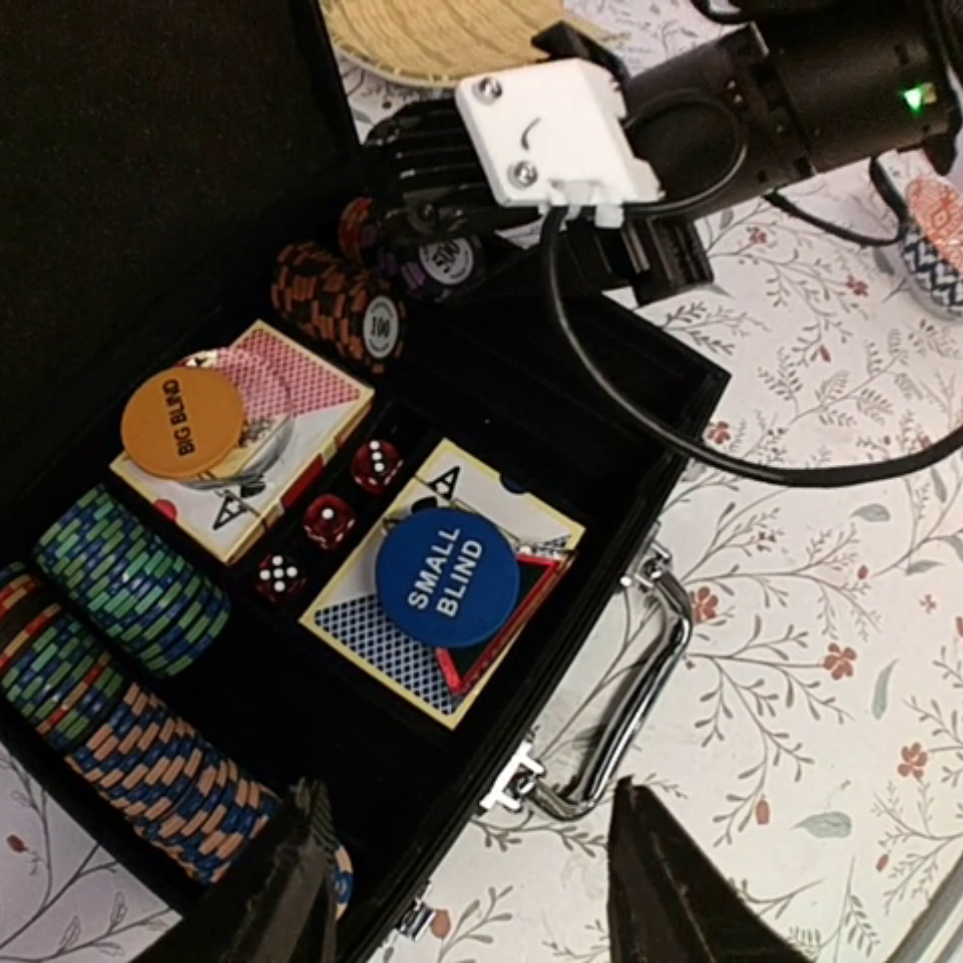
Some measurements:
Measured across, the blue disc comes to 5 centimeters.
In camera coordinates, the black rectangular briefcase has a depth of 21 centimeters.
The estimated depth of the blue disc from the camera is 23 centimeters.
